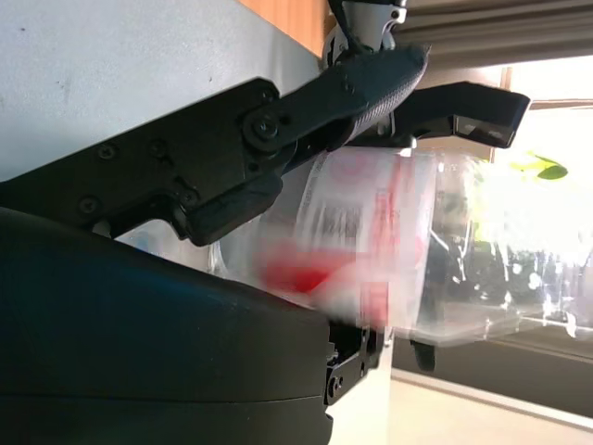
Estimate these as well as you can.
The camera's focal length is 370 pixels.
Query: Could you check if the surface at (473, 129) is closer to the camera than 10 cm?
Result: No.
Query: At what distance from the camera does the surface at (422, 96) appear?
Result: 25.0 cm.
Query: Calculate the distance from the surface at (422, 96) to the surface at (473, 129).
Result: 4.0 cm.
